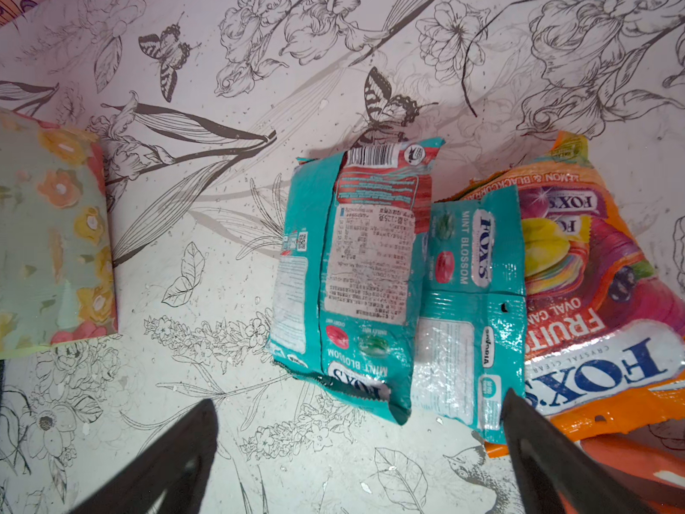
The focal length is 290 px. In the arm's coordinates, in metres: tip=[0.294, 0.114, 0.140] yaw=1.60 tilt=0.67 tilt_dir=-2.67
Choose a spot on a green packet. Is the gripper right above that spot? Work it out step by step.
Green packet: at (470, 339)
Where the gripper would land: (391, 368)
Offset right in the picture ~ 0.039 m
Offset up in the picture ~ 0.012 m
Picture right, in the arm's axes = (cos(yaw), sin(yaw)) = (cos(1.60), sin(1.60)) = (-0.029, 1.000)
Picture up, in the arm's axes = (-sin(yaw), cos(yaw)) = (-1.000, -0.029)
Move = offset right * picture right + offset up * picture up = 0.039 * (-0.029, 1.000) + 0.012 * (-1.000, -0.029) = (-0.013, 0.039) m
New position = tip + move = (0.294, 0.114) + (-0.013, 0.039) = (0.281, 0.153) m
Length of the move = sqrt((-0.013)**2 + 0.039**2) = 0.041 m
Lined up (within 0.02 m)? 0.041 >= 0.02, so no
